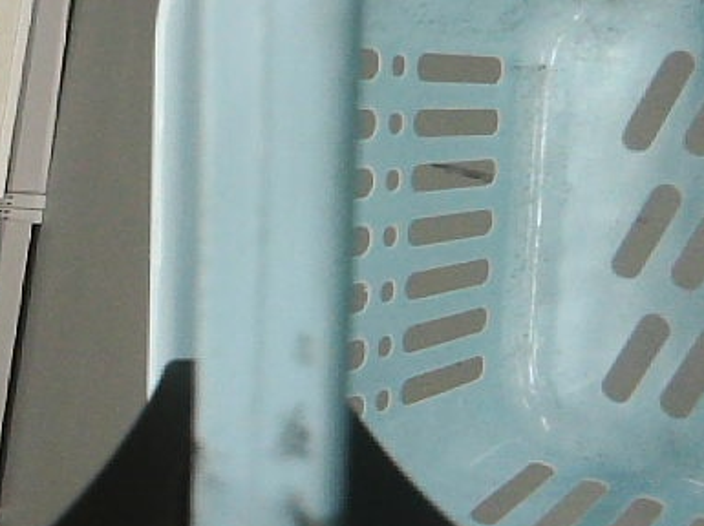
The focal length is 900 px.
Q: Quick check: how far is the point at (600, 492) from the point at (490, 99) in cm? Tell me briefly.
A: Straight-line distance, the point at (600, 492) to the point at (490, 99): 13.0cm.
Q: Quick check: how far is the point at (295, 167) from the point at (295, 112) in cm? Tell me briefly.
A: Straight-line distance, the point at (295, 167) to the point at (295, 112): 0.5cm.
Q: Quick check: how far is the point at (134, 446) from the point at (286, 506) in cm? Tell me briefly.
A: Straight-line distance, the point at (134, 446) to the point at (286, 506): 2.2cm.
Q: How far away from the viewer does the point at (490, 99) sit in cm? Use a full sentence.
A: The camera sees the point at (490, 99) at a depth of 30.1cm.
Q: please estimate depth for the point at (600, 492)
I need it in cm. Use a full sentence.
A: The point at (600, 492) appears at a camera distance of 30.7cm.
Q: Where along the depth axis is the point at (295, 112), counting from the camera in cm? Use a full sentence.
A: The point at (295, 112) has a depth from the camera of 8.2cm.
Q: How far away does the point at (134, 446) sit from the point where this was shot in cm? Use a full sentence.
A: From the lens, the point at (134, 446) is about 9.6cm away.
